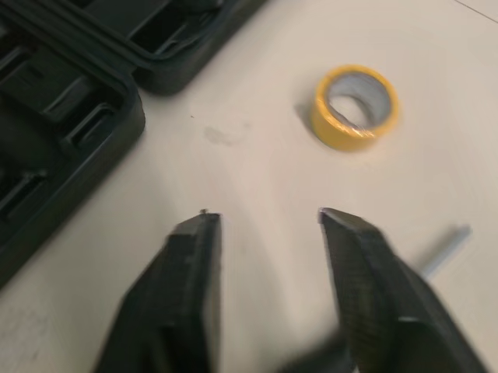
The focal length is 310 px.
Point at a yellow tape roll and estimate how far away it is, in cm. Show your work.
Pixel: (355, 105)
Edges: (321, 139), (382, 78)
Size in the image = sqrt((382 - 321)^2 + (139 - 78)^2) = 86 px
Real size ≈ 4.6 cm
Distance = focal length * real size / size in the image = 310 * 4.6 / 86 = 16.6 cm
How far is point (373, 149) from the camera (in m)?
0.175
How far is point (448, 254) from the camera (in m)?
0.157
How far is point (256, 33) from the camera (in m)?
0.195
